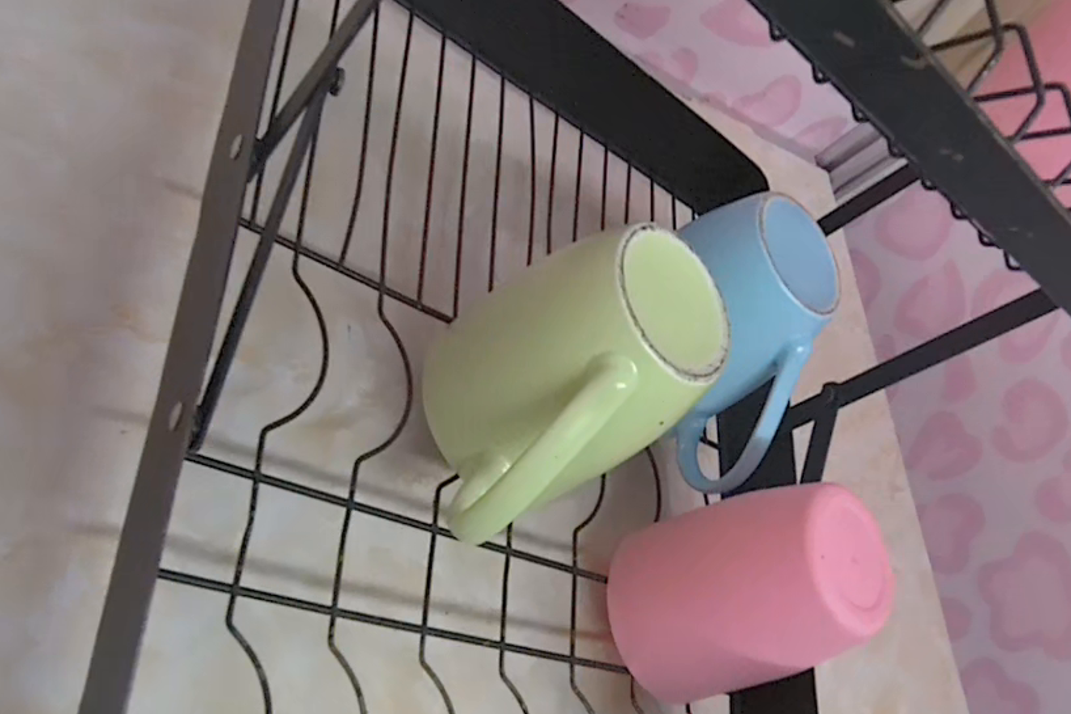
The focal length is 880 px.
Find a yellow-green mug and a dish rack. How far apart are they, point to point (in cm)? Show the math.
Yellow-green mug: at (570, 367), depth ≈ 30.5 cm
Dish rack: at (386, 667), depth ≈ 31.7 cm
Gap in the image plane ≈ 12.0 cm
Depth gap = 31.7 − 30.5 = 1.2 cm
Total distance = √(gap in the image plane² + depth gap²) = √(12.0² + 1.2²) = 12.1 cm
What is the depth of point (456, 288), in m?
0.392
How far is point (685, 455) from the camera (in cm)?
43.3
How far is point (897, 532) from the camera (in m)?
0.642
